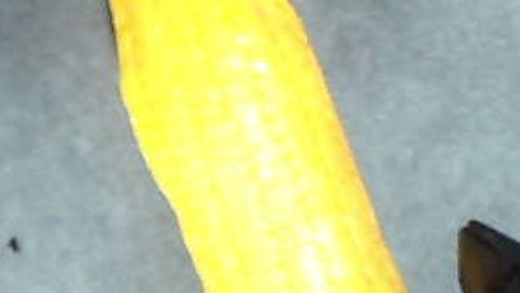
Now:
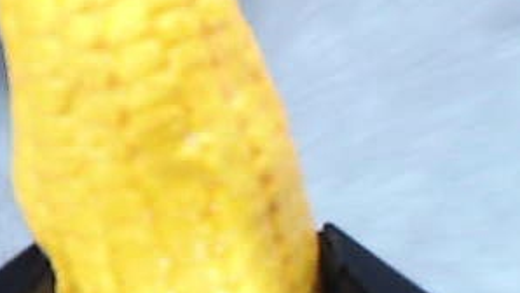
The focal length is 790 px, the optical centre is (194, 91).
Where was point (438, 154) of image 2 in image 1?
out of view
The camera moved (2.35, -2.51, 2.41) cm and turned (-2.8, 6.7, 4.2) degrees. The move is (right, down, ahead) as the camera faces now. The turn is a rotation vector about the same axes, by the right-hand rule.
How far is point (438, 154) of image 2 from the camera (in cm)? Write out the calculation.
Same point in image 1: out of view, so can't triangulate
Depth ≈ 21.1 cm
